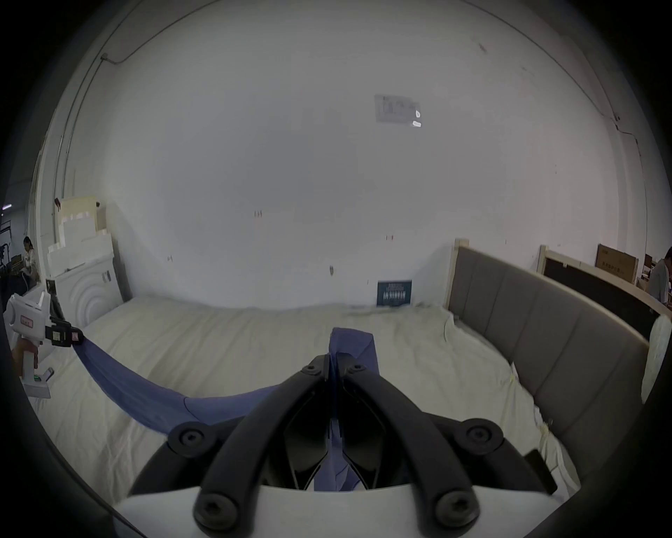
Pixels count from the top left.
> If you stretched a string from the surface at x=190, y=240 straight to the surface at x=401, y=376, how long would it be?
115.2 cm.
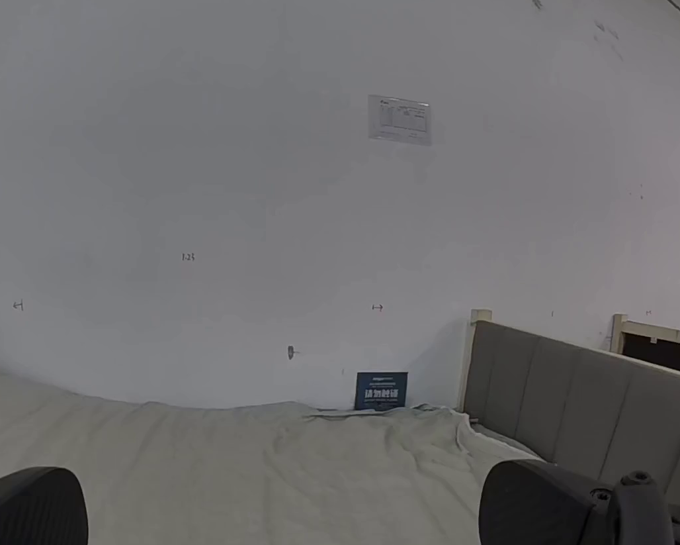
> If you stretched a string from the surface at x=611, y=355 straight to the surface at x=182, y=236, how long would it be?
117.2 cm.
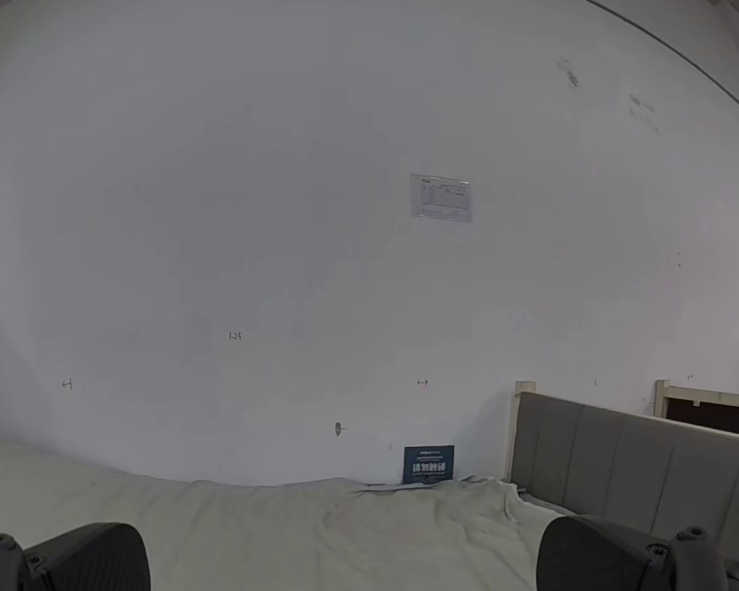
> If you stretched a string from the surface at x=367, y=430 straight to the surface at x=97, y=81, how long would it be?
180.6 cm.
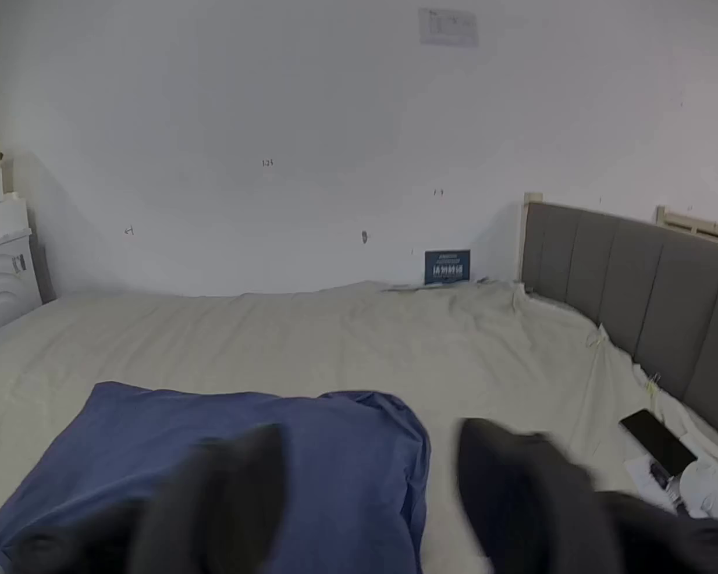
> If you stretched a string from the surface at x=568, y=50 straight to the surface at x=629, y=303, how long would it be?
111.5 cm.
